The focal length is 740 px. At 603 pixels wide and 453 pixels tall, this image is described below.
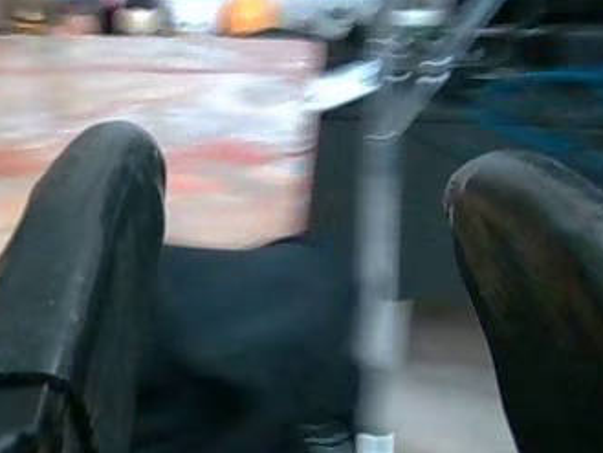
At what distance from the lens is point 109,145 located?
0.083m

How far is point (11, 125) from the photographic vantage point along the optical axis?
1.781 feet

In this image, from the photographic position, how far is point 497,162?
0.097 m

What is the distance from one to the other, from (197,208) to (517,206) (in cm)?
34.6

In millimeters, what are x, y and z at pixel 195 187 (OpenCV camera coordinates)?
(-65, -24, 447)

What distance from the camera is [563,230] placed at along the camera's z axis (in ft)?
0.251

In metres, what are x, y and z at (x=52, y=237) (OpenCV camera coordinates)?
(-0.024, 0.001, 0.068)

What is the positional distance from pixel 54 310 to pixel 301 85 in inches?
24.93

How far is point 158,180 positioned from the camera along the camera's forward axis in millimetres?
91

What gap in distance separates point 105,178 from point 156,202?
13 mm

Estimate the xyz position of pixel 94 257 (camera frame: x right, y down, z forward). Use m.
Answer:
(-0.019, 0.003, 0.067)

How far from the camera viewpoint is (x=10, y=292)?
2.48 inches

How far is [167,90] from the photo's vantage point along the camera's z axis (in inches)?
24.81

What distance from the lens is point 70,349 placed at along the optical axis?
0.200ft

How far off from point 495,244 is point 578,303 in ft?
0.061

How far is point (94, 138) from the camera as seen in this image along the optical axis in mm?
85
